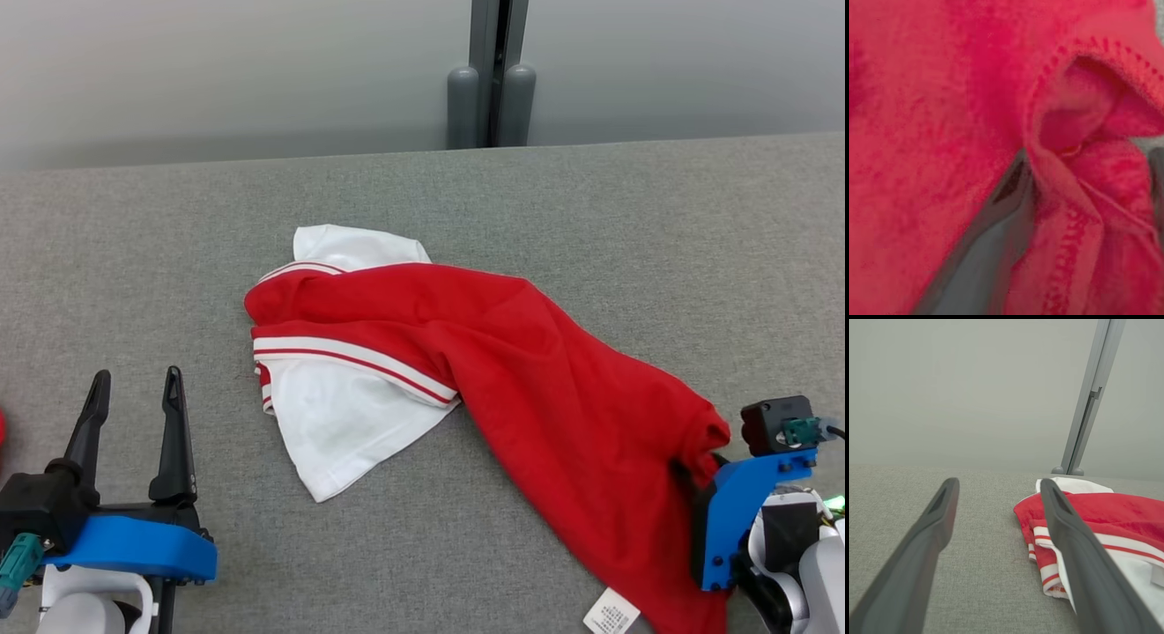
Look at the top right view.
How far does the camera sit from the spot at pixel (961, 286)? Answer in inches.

2.8 inches

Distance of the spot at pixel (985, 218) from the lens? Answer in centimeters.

8.4 centimeters

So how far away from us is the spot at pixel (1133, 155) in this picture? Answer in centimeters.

9.1 centimeters

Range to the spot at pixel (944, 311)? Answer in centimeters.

6.8 centimeters

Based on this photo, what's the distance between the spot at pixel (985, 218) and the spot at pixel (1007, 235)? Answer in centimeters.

0.7 centimeters

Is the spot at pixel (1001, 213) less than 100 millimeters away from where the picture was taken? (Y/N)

Y

